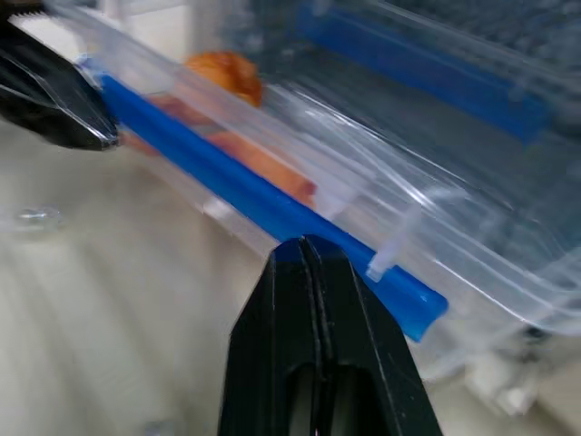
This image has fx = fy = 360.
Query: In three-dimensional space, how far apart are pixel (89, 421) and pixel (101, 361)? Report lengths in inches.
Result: 1.0 in or so.
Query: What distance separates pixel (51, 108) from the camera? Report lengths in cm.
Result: Maybe 11.6 cm.
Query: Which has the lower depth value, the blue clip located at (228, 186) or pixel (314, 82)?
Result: the blue clip located at (228, 186)
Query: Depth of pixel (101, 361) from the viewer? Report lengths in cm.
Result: About 16.1 cm.
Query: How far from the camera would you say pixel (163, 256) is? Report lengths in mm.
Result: That's 199 mm.
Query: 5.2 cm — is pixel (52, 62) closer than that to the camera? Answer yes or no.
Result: No
